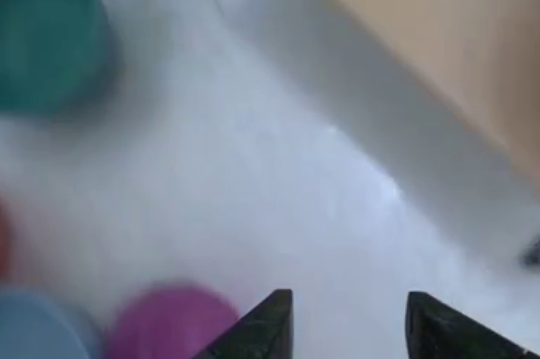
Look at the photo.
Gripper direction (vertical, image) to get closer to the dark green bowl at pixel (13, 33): up.
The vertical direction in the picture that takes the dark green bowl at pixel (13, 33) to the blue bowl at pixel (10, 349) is down.
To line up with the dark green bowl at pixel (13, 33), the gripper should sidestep left.
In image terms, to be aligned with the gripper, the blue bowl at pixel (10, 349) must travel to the right.
